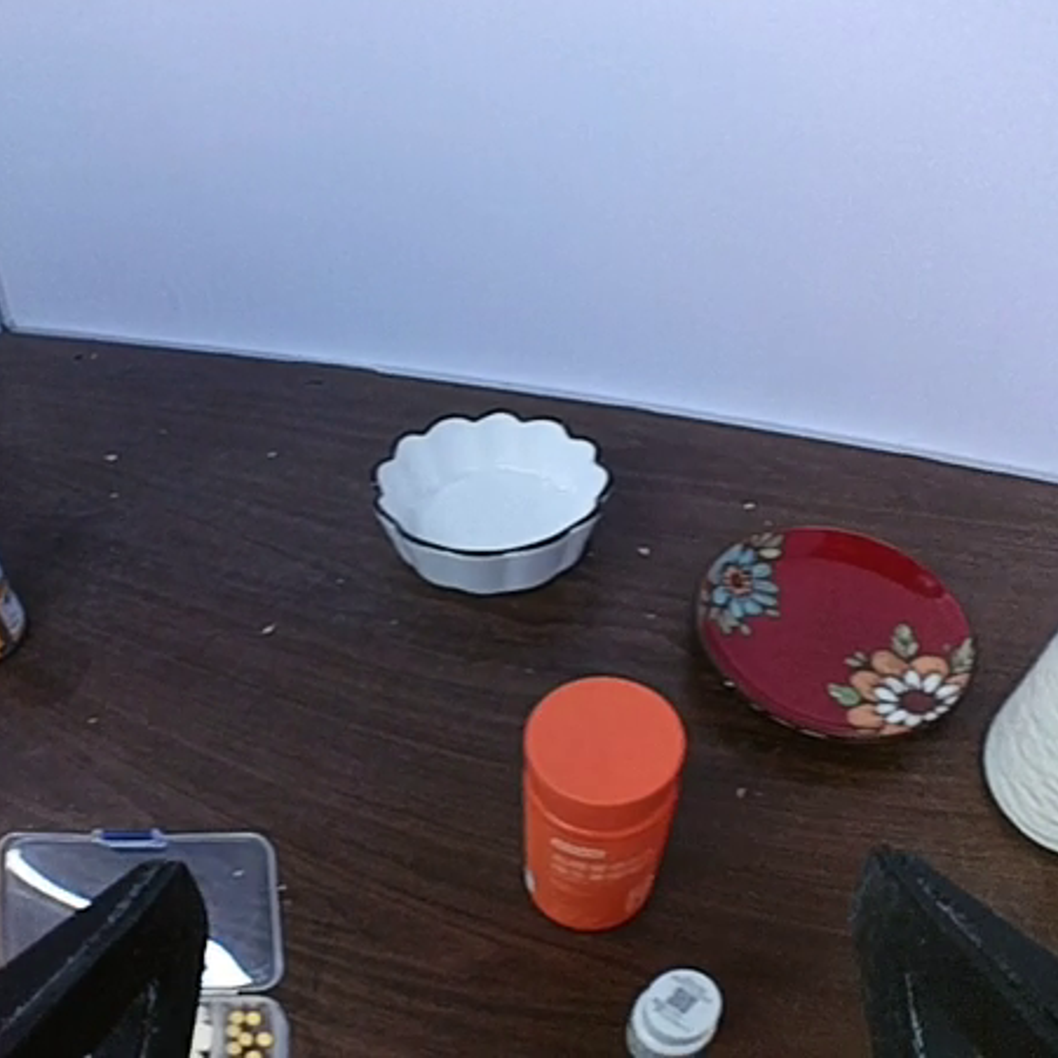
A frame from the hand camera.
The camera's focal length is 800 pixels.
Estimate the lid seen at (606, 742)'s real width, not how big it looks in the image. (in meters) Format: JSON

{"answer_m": 0.05}

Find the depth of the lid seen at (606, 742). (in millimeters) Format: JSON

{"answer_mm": 243}

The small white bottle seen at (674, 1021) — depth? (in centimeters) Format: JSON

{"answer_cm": 22}

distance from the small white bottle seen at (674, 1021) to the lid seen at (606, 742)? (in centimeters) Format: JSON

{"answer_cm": 10}

